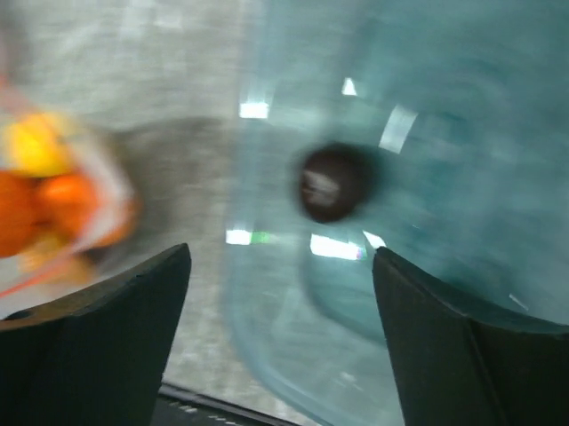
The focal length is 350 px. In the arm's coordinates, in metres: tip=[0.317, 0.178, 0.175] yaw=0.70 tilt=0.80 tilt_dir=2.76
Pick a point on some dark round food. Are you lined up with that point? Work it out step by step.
Dark round food: pixel (334, 173)
Where the gripper would land, going straight down: (356, 209)
Offset right in the picture ≈ -0.014 m
Offset up in the picture ≈ 0.026 m
Picture right, in the arm's axes = (cos(yaw), sin(yaw)) = (cos(0.70), sin(0.70)) = (0.765, 0.644)
Picture up, in the arm's axes = (-sin(yaw), cos(yaw)) = (-0.644, 0.765)
Move = offset right · picture right + offset up · picture up = -0.014 · (0.765, 0.644) + 0.026 · (-0.644, 0.765) = (-0.027, 0.011) m
Target = tip + move = (0.317, 0.178) + (-0.027, 0.011) = (0.290, 0.189) m
Distance to move = √((-0.027)² + 0.011²) = 0.029 m
Lined up (within 0.02 m)? 0.029 ≥ 0.02, so no
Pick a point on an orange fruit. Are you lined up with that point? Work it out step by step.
Orange fruit: pixel (19, 213)
Where the gripper would land, going straight down: (356, 209)
Offset right in the picture ≈ -0.272 m
Offset up in the picture ≈ -0.010 m
Picture right, in the arm's axes = (cos(yaw), sin(yaw)) = (cos(0.70), sin(0.70)) = (0.765, 0.644)
Picture up, in the arm's axes = (-sin(yaw), cos(yaw)) = (-0.644, 0.765)
Move = offset right · picture right + offset up · picture up = -0.272 · (0.765, 0.644) + (-0.010) · (-0.644, 0.765) = (-0.202, -0.183) m
Target = tip + move = (0.317, 0.178) + (-0.202, -0.183) = (0.115, -0.005) m
Distance to move = √((-0.202)² + (-0.183)²) = 0.273 m
Lined up (within 0.02 m)? 0.273 ≥ 0.02, so no
